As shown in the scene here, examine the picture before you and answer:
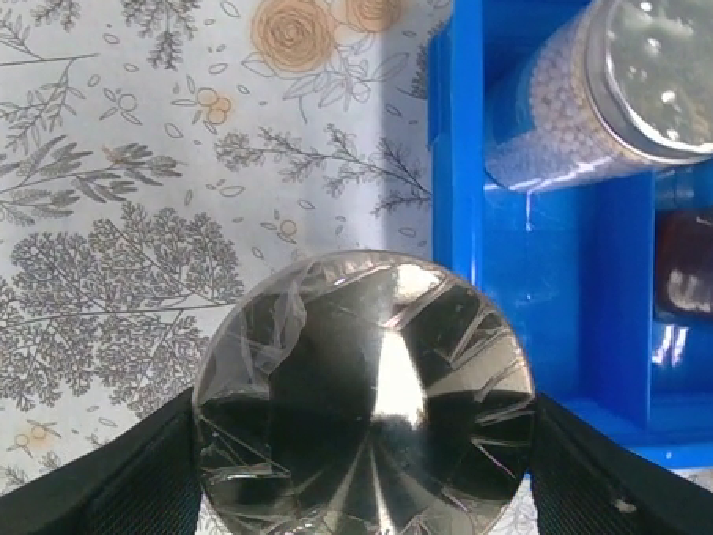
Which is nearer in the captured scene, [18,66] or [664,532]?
[664,532]

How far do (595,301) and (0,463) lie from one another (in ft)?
0.994

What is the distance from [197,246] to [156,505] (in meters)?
0.233

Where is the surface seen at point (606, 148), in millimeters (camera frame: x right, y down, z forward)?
(78, -37, 210)

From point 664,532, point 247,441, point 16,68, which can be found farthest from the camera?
point 16,68

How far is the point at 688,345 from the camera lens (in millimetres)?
347

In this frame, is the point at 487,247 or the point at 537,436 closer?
the point at 537,436

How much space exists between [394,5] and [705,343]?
0.235 metres

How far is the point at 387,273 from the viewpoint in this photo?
0.128 meters

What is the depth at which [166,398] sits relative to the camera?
0.333 meters

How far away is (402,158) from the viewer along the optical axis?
0.337 m

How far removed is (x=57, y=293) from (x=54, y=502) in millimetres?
264

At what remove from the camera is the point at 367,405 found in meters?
0.129

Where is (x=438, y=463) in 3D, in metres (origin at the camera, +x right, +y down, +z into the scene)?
(0.016, 0.039, 0.131)

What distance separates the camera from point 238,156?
1.087 ft

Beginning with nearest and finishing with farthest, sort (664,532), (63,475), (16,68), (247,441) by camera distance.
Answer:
1. (664,532)
2. (63,475)
3. (247,441)
4. (16,68)

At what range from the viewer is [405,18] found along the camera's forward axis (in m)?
0.335

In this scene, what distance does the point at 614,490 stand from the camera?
3.57 inches

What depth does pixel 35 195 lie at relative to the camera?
325 millimetres

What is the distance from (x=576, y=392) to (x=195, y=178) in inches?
8.62

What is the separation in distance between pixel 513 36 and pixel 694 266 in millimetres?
124

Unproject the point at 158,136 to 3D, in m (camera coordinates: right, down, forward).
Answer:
(-0.093, -0.061, 0.328)

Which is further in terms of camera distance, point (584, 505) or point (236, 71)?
point (236, 71)
